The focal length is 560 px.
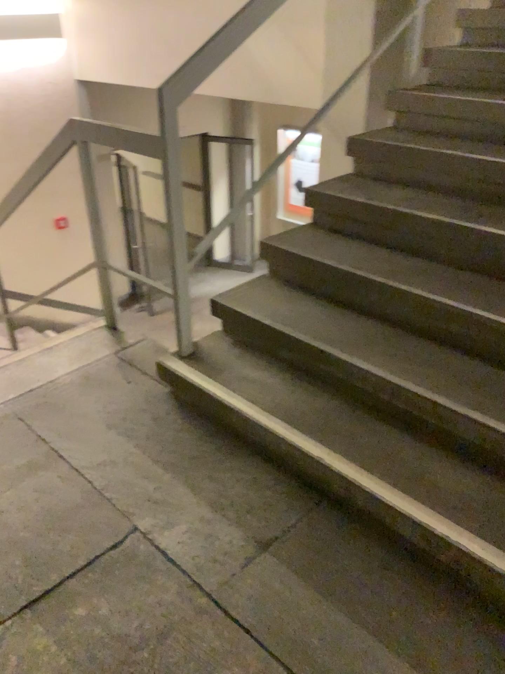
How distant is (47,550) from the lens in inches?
62.0

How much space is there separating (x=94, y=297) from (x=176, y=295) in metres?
1.21

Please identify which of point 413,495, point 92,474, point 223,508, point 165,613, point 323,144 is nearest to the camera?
point 165,613

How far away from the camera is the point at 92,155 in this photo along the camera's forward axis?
90.4 inches

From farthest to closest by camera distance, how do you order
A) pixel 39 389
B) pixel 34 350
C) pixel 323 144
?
1. pixel 323 144
2. pixel 34 350
3. pixel 39 389

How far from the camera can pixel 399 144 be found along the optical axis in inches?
93.7

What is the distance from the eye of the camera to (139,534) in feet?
5.32

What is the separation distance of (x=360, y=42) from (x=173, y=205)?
7.99 ft

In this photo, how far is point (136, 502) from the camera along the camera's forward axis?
1.73 meters

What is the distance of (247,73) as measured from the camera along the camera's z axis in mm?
4598

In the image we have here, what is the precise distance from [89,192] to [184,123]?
6.16ft

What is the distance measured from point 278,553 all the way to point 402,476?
407mm

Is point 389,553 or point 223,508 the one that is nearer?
point 389,553

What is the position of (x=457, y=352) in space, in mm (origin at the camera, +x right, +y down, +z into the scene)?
(682, 76, 1861)

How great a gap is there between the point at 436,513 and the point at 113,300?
1.64 meters

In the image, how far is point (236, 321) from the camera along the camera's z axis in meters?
2.19

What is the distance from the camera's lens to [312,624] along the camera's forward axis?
1381 millimetres

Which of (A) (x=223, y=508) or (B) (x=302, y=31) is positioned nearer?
(A) (x=223, y=508)

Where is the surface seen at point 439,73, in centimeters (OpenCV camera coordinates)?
(89, -121, 268)

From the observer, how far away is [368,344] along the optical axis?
6.29 feet

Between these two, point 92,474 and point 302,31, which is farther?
point 302,31

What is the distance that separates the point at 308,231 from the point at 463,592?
1544mm

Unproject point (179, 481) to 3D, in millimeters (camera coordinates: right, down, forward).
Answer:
(-232, 486, 1801)
